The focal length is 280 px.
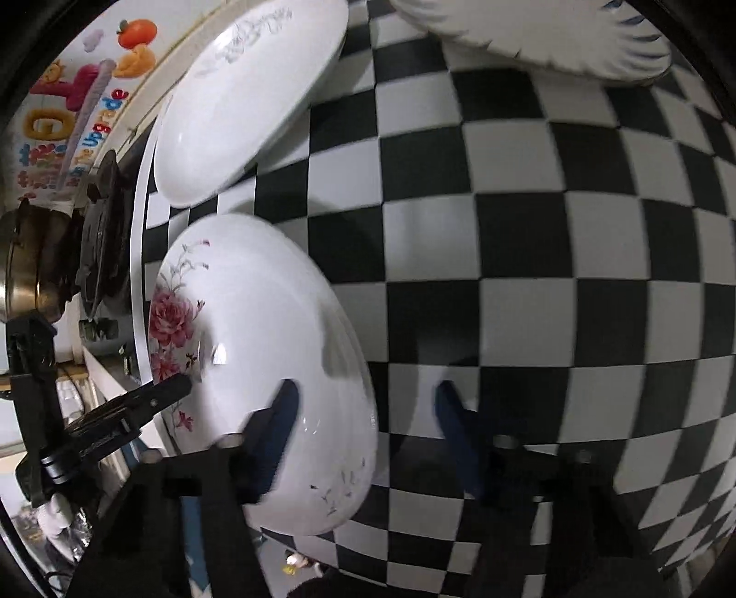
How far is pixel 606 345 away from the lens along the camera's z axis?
9.1 centimetres

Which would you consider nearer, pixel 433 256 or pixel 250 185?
pixel 433 256

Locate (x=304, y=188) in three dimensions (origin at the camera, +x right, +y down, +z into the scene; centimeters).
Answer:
(-3.6, -7.1, 14.3)

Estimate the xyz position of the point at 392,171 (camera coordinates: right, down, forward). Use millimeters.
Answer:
(12, -69, 122)

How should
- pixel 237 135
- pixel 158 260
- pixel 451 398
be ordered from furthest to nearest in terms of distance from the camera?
pixel 158 260, pixel 237 135, pixel 451 398

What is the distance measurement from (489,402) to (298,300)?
110 mm

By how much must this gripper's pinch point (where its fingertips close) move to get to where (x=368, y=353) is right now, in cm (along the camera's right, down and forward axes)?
(-0.1, -1.7, 0.8)

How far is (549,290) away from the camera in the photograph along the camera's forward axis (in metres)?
0.10

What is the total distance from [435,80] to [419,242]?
9.4 centimetres

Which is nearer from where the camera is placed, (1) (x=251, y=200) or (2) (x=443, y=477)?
(2) (x=443, y=477)

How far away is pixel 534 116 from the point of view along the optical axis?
0.09 m

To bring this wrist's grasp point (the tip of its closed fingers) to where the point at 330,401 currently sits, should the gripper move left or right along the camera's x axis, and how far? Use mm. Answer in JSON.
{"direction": "left", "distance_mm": 22}

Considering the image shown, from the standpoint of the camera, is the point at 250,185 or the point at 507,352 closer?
the point at 507,352

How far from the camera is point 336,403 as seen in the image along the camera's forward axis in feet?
0.47

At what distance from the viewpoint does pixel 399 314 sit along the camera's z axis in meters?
0.13

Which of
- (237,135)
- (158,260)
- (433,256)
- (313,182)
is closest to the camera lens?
(433,256)

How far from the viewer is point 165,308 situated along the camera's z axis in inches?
7.36

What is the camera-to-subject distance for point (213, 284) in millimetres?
170

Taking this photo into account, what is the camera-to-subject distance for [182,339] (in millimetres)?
191

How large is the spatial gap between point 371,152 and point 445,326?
0.09m

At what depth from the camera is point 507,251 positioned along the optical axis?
0.11 metres

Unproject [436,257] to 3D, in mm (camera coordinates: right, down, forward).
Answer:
(30, -25, 119)

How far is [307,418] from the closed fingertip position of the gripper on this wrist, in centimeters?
5.1

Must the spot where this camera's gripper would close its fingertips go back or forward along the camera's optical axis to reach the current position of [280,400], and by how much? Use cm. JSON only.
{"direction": "back", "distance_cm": 3.2}

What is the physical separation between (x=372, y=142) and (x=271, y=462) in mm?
148

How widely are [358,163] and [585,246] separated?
0.383ft

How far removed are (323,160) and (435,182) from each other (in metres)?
0.06
